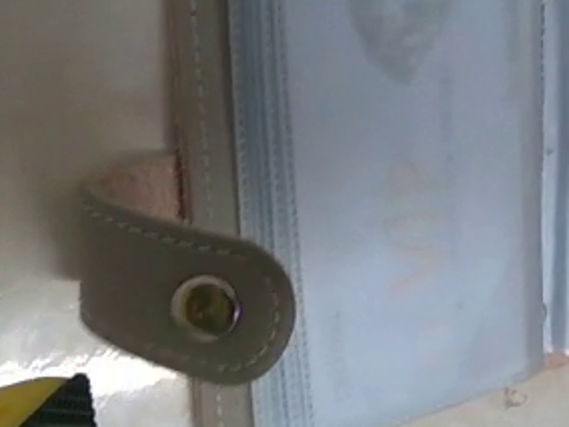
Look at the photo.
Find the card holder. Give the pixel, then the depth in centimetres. (487,169), 15.7 cm
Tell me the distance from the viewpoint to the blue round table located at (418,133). not visible
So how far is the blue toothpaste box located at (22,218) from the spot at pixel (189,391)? no blue toothpaste box in this image
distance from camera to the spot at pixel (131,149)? 13.5 cm
